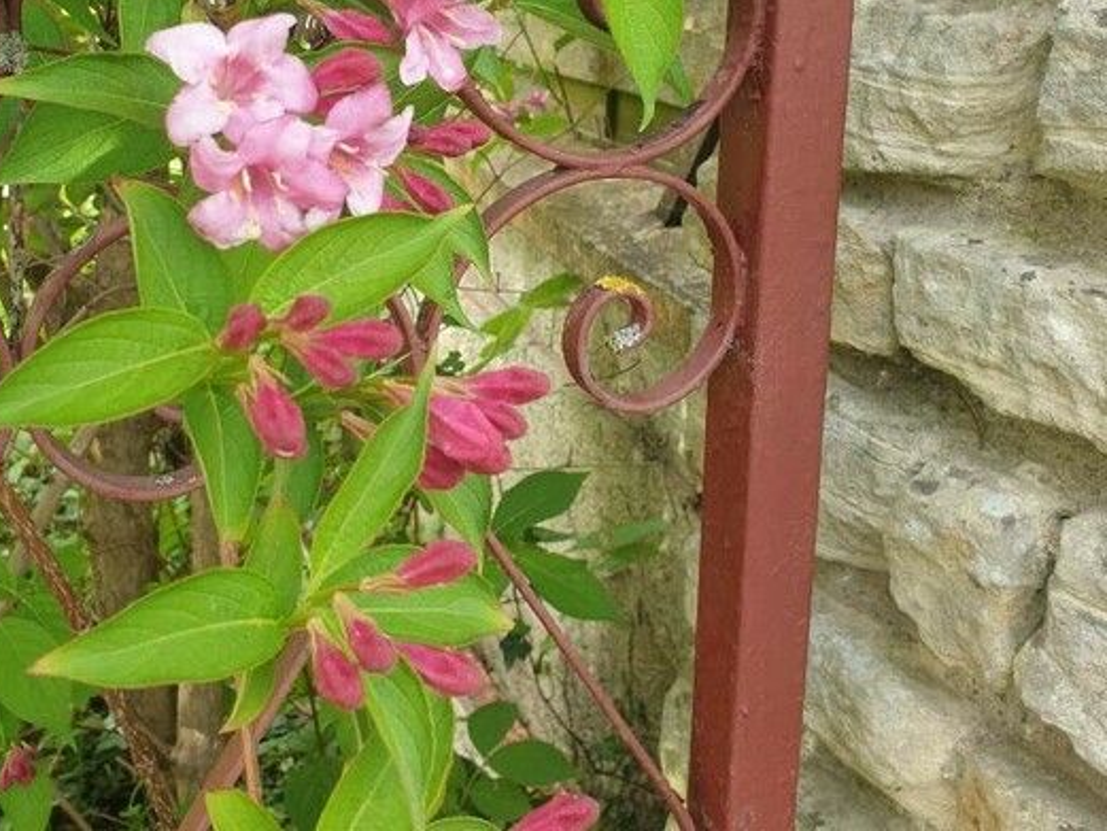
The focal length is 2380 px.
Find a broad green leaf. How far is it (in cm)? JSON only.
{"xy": [96, 372], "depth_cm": 62.5}
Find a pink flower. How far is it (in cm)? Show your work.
Location: (232, 77)
Opposite edges: (183, 81), (309, 71)
Size in pixels = √((309 − 183)² + (81 − 71)²) = 126 px
Actual size ≈ 3.4 cm
Distance = focal length × actual size ÷ size in pixels = 2380 × 3.4 ÷ 126 = 64.2 cm
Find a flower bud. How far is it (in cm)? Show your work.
Location: (438, 564)
Opposite edges: (396, 577), (474, 553)
Size in pixels = √((474 − 396)² + (577 − 553)²) = 82 px
Actual size ≈ 2.3 cm
Distance = focal length × actual size ÷ size in pixels = 2380 × 2.3 ÷ 82 = 66.8 cm
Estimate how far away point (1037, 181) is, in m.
0.83
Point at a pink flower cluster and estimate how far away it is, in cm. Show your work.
Location: (277, 130)
Opposite edges: (147, 45), (381, 200)
Size in pixels = √((381 − 147)² + (200 − 45)²) = 281 px
Actual size ≈ 7.6 cm
Distance = focal length × actual size ÷ size in pixels = 2380 × 7.6 ÷ 281 = 64.4 cm
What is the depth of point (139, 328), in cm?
63.6
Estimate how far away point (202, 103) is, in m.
0.64
